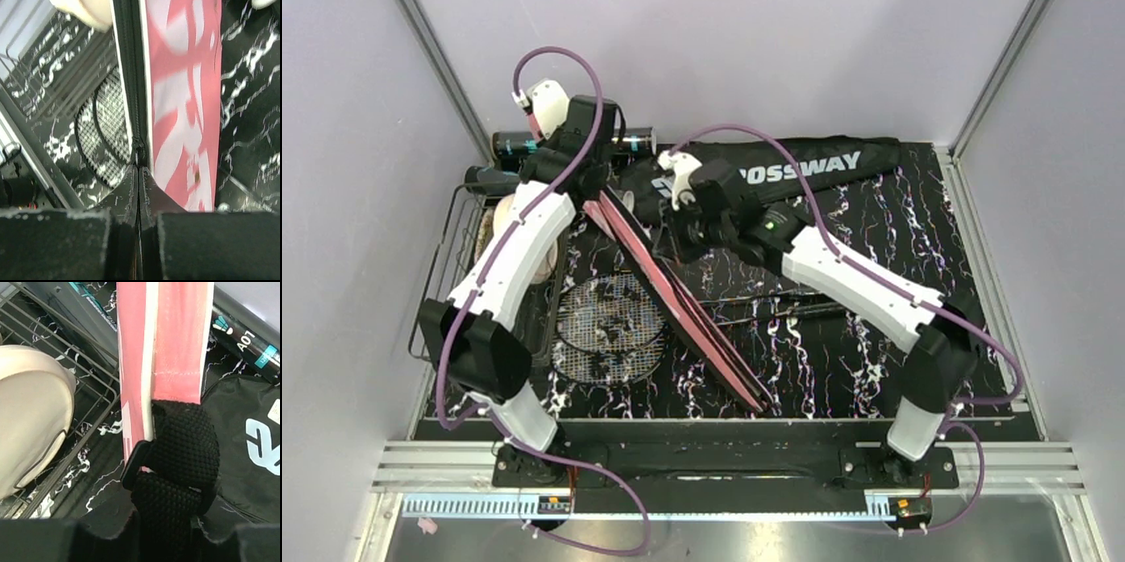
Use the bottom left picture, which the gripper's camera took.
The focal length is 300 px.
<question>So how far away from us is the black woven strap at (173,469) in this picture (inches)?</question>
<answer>The camera is 3.5 inches from the black woven strap at (173,469).</answer>
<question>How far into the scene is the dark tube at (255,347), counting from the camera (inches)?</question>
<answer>Roughly 17.0 inches.</answer>
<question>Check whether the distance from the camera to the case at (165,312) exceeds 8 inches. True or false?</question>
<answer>False.</answer>
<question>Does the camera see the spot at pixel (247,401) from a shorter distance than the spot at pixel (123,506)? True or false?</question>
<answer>False.</answer>
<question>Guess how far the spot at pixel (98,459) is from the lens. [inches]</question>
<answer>It's roughly 16.9 inches from the lens.</answer>
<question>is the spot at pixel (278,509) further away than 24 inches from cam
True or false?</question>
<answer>False.</answer>
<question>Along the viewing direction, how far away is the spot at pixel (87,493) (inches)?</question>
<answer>Somewhere near 16.3 inches.</answer>
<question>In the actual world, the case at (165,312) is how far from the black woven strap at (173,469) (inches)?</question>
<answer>Approximately 2.0 inches.</answer>
